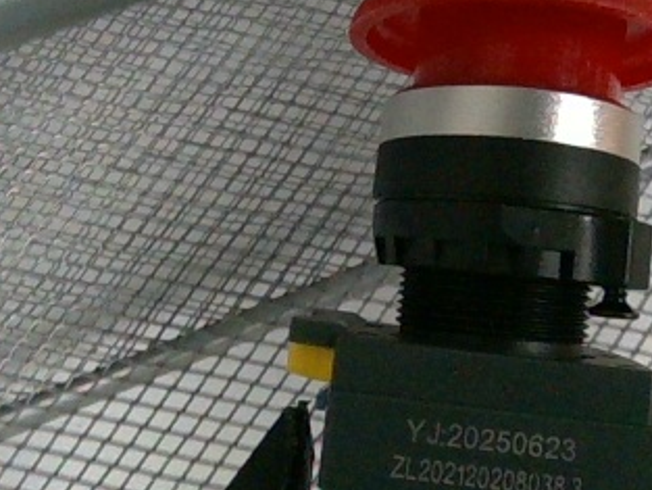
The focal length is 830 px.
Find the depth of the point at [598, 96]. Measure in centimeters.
8.0 centimeters.
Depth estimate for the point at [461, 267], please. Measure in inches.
3.1 inches.
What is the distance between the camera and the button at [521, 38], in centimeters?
7.9 centimeters.
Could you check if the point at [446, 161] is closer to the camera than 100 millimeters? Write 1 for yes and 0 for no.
1
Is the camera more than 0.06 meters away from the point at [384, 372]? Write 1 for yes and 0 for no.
1
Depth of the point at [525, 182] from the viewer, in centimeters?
7.6 centimeters.
